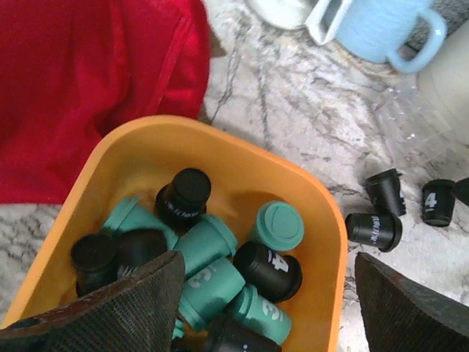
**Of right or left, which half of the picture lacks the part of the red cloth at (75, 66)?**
right

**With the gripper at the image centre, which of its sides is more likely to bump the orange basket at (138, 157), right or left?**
left

